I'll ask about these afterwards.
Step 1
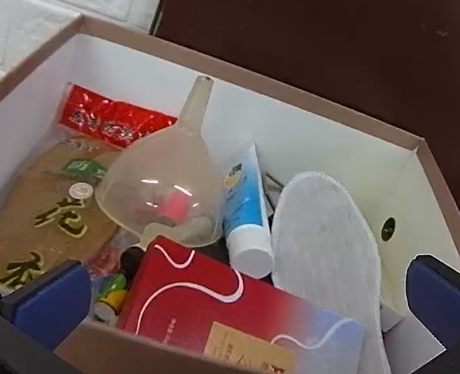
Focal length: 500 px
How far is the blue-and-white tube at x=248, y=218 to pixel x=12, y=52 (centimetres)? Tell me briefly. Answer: The distance is about 25.6 centimeters.
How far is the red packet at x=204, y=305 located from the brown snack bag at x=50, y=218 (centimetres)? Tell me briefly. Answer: I get 11.8 centimeters.
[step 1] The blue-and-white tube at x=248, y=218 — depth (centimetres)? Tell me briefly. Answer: 33.0 centimeters from the camera.
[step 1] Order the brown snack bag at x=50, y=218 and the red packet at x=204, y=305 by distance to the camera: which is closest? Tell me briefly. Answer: The nearer one is the red packet.
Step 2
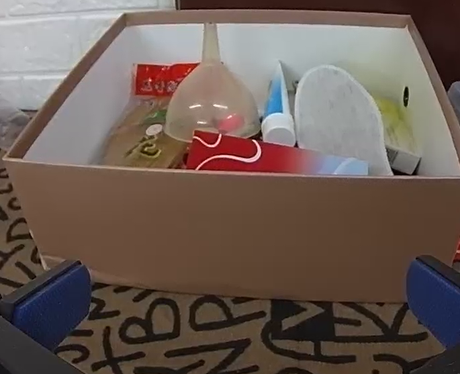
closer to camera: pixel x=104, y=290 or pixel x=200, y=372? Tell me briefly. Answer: Pixel x=200, y=372 is closer to the camera.
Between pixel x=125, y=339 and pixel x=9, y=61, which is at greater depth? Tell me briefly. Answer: That's pixel x=9, y=61.
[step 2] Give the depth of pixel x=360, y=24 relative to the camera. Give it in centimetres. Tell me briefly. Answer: I'd say 47.6 centimeters.
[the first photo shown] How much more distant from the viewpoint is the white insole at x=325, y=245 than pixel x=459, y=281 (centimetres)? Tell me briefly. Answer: Depth difference is 22.0 centimeters.
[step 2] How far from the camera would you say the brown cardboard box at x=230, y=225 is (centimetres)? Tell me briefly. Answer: Its depth is about 31.4 centimeters.
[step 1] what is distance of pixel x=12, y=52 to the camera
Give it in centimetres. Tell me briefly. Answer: Roughly 40.3 centimeters.
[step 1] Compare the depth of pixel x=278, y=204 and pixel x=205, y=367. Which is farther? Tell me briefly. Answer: The more distant is pixel x=278, y=204.
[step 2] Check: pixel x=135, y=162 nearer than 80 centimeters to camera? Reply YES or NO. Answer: YES
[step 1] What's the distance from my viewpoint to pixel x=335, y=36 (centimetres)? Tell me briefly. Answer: Its depth is about 36.9 centimeters.
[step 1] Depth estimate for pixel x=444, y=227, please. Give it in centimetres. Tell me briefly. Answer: Close to 32.8 centimeters.
